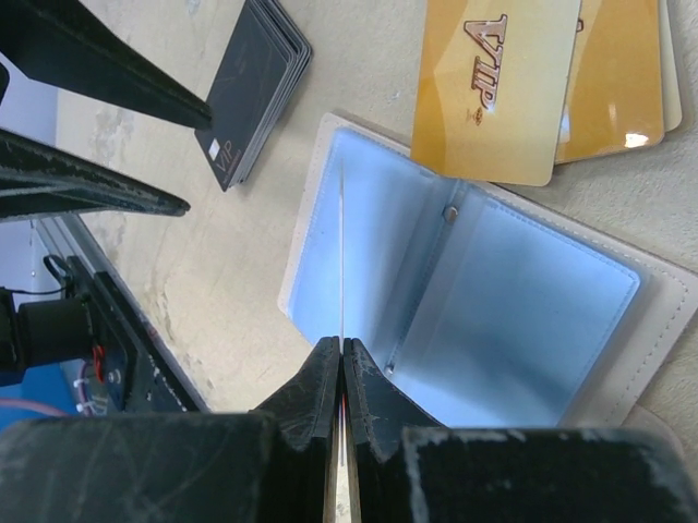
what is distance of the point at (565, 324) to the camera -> I'd say 14.4 centimeters.
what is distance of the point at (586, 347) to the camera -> I'd say 14.0 centimeters.
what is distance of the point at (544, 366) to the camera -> I'd say 14.9 centimeters.
